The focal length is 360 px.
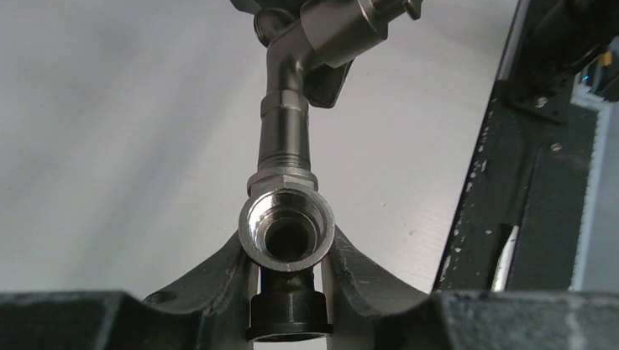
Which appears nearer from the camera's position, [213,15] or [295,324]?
[295,324]

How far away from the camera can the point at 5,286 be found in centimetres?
30.5

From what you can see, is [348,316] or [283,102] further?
[283,102]

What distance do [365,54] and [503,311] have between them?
0.430 metres

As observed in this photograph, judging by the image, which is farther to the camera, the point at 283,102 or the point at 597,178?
the point at 597,178

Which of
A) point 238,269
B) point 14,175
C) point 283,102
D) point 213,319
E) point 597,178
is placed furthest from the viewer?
point 597,178

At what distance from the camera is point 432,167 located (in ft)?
1.267

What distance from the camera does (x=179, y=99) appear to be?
0.388 meters

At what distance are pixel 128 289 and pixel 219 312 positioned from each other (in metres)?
0.299

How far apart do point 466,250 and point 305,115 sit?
0.911ft

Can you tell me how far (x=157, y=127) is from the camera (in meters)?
0.373

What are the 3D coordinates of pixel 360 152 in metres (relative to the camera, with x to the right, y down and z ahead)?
(0.054, -0.024, 0.385)

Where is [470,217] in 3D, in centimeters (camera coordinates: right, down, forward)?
(16.2, 4.3, 36.7)

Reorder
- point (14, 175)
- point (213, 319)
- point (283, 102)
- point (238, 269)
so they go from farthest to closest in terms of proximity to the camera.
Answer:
point (14, 175), point (283, 102), point (238, 269), point (213, 319)

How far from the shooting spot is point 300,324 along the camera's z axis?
0.101 m

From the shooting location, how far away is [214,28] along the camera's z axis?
0.426 m

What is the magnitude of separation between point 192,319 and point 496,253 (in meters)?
0.371

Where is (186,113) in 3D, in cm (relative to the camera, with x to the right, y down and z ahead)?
(-13.2, -6.6, 38.2)

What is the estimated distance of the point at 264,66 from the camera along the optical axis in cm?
41.2

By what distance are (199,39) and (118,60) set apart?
0.093 m

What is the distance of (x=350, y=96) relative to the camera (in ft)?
1.340

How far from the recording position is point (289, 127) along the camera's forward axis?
0.136m

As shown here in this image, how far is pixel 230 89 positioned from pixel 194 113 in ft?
0.159
